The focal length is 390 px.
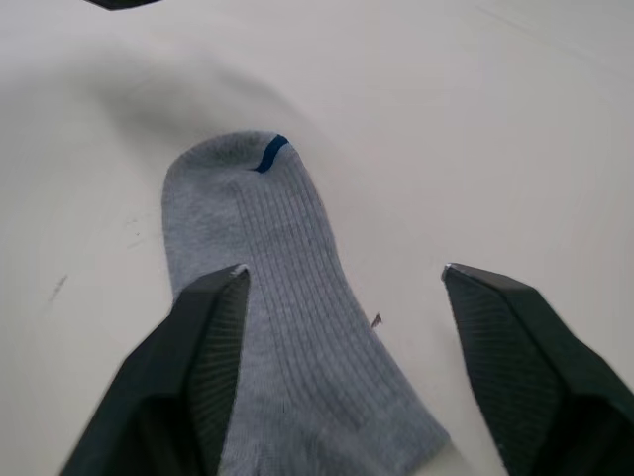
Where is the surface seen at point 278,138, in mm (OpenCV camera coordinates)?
(-20, -56, 215)

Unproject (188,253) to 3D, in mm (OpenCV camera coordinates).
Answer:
(-58, 7, 180)

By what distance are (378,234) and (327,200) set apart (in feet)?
0.11

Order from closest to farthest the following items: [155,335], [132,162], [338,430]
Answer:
[155,335] → [338,430] → [132,162]

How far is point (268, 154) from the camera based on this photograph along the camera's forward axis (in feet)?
0.69

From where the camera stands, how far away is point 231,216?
188mm

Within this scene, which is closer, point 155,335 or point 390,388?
point 155,335

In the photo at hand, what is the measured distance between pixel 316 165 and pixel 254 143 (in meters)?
0.04

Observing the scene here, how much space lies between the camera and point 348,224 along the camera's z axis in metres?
0.18

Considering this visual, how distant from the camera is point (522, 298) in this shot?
7.3cm

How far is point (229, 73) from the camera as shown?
278 millimetres

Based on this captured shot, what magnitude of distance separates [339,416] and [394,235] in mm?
85

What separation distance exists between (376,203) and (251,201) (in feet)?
0.20

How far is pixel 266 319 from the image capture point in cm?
15.3

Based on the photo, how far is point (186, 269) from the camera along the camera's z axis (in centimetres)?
17.5

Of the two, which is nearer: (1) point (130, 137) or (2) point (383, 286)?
(2) point (383, 286)

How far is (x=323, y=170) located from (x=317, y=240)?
53 millimetres

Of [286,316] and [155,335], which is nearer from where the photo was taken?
[155,335]

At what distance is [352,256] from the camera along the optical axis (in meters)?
0.17

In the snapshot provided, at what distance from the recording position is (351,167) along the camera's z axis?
0.21 meters

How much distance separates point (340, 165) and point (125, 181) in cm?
12.1

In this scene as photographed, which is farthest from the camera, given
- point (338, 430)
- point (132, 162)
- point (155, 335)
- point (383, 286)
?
point (132, 162)

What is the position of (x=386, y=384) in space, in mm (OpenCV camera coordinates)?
(25, 50, 134)
